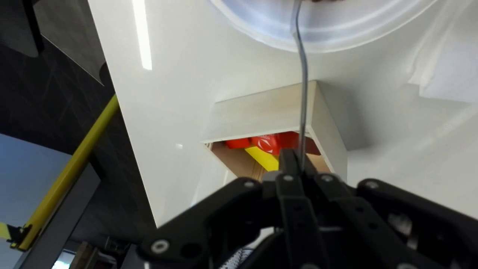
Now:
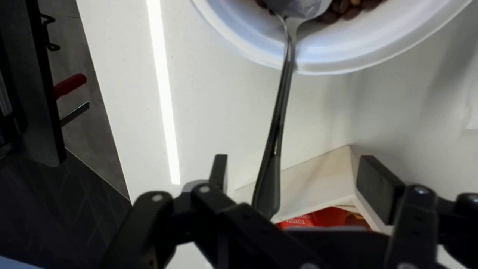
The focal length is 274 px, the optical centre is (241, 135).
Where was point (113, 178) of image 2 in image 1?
[81, 58]
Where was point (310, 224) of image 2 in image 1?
[274, 141]
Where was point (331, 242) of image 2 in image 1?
on the gripper
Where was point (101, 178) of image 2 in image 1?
[67, 56]
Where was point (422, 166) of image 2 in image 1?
[368, 103]
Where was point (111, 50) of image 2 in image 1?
out of view
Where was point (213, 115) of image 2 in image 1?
[201, 37]
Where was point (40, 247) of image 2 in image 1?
[9, 119]
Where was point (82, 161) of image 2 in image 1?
[43, 36]
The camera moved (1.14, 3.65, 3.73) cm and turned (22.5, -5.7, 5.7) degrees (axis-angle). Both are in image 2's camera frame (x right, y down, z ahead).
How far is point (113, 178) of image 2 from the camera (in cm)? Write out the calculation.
Match in image 1: (81, 58)
Lens distortion: small
With the camera's turn undone = (81, 58) rotated by (-22.5, 5.7, -5.7) degrees = (117, 182)
Disparity in x = 117 - 113 = 4 px, too small to triangulate
Depth by eye ~ 179.3 cm
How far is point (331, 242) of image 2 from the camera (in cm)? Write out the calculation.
Match in image 1: it moves with the camera, so can't triangulate
Depth by eye ~ 9.0 cm
